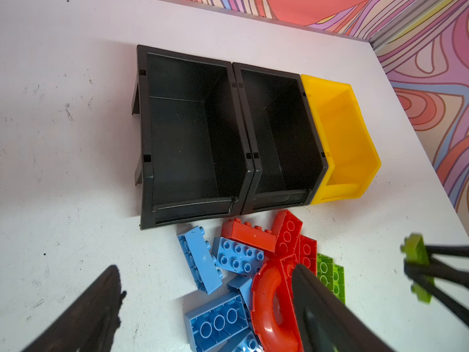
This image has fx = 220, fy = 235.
Operator: I need to line up with the yellow bin seen at 345,132. How far sideways?
A) right by 9.9 inches
B) left by 9.9 inches
Robot: A)
Operator: I need to line up with the black bins seen at 145,124. How far sideways?
A) right by 2.3 inches
B) left by 2.3 inches
Robot: B)
Operator: Along the gripper's forward direction, how far do the fingertips have left to the yellow bin seen at 345,132?
A) 16.9 inches
B) 12.0 inches
Robot: B)
